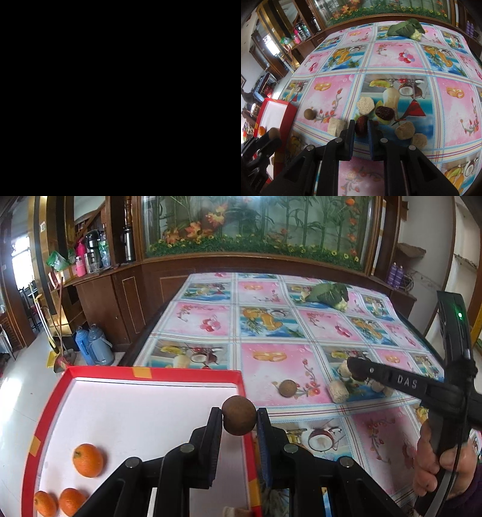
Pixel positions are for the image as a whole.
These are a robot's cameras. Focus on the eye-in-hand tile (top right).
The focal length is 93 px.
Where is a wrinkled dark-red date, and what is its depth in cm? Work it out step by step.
Pixel: (361, 127)
Edge pixels: (360, 136), (361, 115)
Size in pixels = √((361 − 360)² + (136 − 115)²) = 21 px
Physical size ≈ 2.8 cm
Distance = focal length × physical size / size in pixels = 93 × 2.8 / 21 = 12.4 cm
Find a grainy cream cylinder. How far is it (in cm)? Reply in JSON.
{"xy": [365, 105], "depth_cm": 13.1}
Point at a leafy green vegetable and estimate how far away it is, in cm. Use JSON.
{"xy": [405, 29], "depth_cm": 21.0}
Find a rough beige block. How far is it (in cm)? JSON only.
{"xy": [335, 128], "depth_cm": 11.6}
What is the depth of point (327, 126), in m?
0.146
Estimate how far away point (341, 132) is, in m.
0.092
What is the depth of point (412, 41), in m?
0.215
